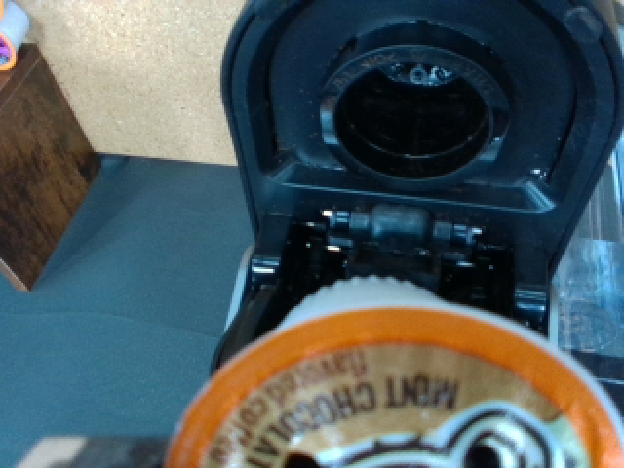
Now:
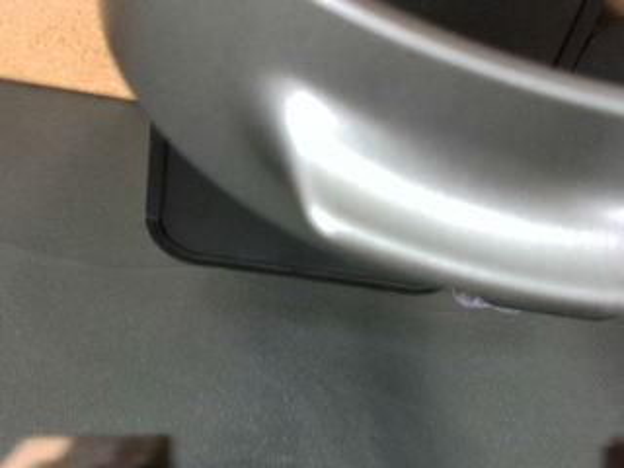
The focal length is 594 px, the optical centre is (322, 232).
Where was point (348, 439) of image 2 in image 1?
out of view
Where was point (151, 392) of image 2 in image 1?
out of view
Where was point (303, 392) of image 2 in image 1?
out of view
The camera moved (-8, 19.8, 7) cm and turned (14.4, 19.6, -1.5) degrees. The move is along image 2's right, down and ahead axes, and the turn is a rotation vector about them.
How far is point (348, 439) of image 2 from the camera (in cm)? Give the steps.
Match in image 1: out of view, so can't triangulate
Depth ≈ 28.3 cm
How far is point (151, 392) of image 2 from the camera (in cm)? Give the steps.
Match in image 1: out of view, so can't triangulate
Depth ≈ 28.6 cm
